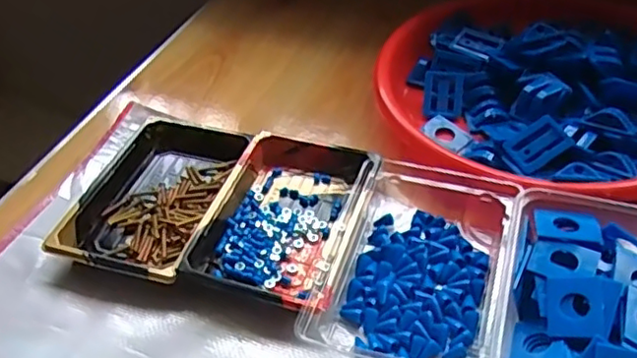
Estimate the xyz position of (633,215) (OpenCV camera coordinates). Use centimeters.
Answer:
(22.2, 2.6, 44.5)

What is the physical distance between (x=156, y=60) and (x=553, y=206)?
0.443m

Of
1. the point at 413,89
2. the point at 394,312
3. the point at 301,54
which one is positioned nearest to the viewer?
the point at 394,312

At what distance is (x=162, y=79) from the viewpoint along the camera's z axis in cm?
66.7

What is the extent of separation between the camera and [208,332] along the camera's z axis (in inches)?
16.79

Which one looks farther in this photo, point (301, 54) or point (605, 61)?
point (301, 54)

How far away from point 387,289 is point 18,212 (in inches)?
12.19

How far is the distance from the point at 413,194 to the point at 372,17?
28.4cm

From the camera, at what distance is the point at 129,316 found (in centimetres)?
43.9

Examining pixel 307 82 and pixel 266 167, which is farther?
pixel 307 82

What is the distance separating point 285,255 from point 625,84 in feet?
1.059

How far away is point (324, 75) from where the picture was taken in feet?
2.132

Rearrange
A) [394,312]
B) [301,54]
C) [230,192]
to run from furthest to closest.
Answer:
1. [301,54]
2. [230,192]
3. [394,312]

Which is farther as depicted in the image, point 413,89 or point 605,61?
point 413,89

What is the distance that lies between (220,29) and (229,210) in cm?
32.5

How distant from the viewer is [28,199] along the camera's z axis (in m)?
0.529

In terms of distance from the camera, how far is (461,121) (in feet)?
1.884

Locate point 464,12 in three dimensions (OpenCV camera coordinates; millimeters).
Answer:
(152, -174, 661)

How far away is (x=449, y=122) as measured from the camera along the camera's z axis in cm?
56.6

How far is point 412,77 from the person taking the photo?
2.045ft

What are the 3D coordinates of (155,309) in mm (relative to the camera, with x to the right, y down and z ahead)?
(-114, 91, 441)

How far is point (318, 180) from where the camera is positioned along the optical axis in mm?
528

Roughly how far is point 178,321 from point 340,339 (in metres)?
0.112
